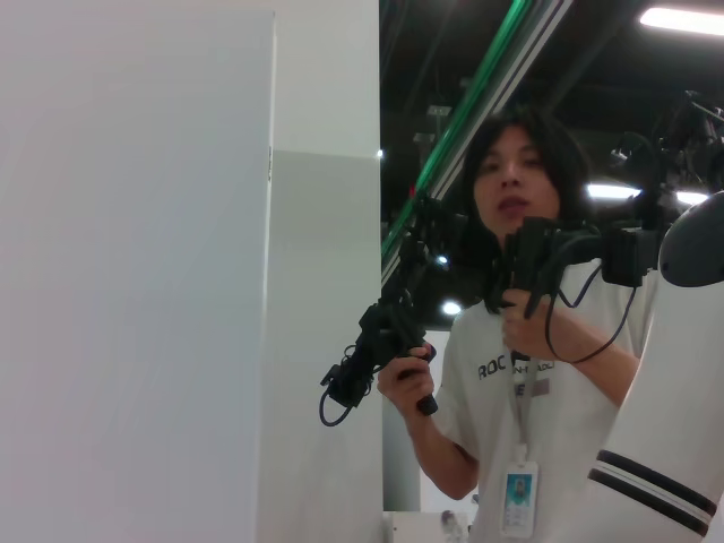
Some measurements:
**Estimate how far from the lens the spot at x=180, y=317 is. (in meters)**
0.8 m

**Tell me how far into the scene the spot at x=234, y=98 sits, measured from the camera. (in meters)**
0.8 m

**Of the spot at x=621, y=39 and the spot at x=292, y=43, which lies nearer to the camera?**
The spot at x=292, y=43

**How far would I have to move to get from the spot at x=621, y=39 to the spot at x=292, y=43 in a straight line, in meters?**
3.7 m

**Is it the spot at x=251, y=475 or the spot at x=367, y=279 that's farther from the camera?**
The spot at x=367, y=279

